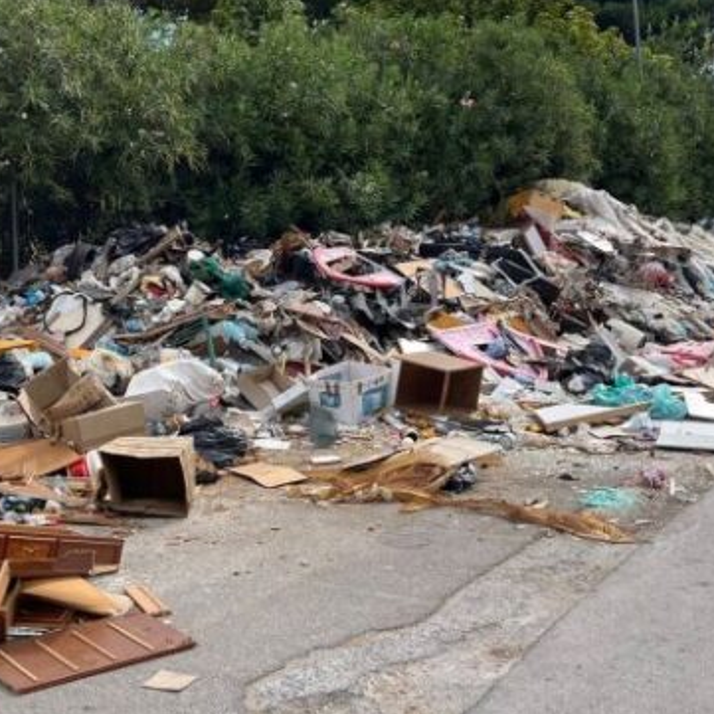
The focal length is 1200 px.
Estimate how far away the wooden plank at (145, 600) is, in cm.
561.7
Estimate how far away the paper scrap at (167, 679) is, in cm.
470.3
